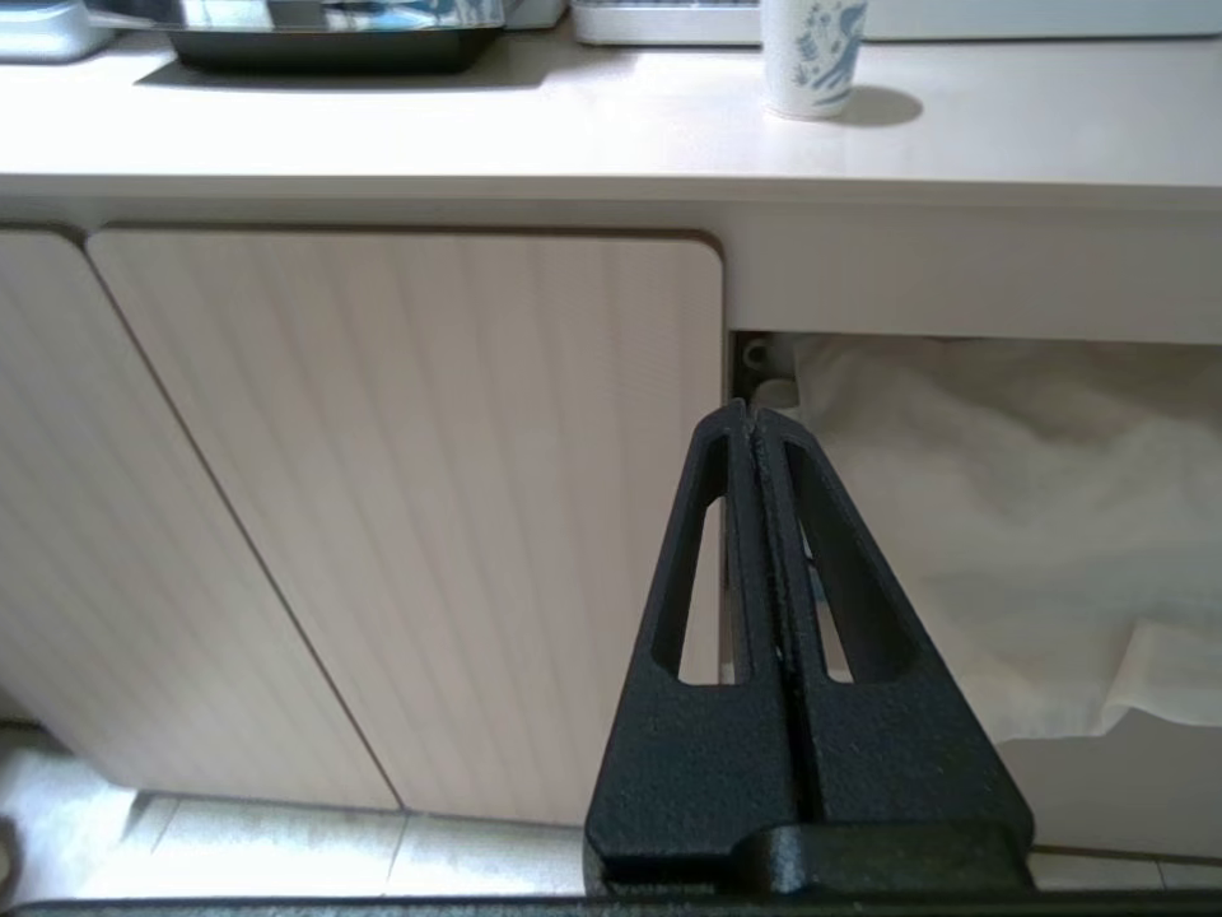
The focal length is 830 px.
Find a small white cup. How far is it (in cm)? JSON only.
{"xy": [828, 36], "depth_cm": 47.5}
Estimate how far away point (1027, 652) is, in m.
0.782
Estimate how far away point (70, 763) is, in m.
1.164
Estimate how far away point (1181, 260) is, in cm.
46.9
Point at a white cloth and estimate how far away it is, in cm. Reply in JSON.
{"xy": [1179, 520], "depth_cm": 73.0}
